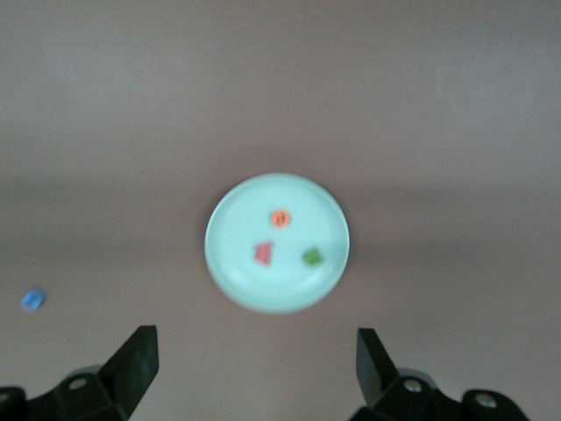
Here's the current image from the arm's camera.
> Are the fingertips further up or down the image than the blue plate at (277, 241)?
Down.
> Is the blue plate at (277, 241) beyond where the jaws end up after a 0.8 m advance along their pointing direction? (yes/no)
No.
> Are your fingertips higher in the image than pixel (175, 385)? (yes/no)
Yes.
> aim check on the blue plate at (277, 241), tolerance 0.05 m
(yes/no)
Yes.
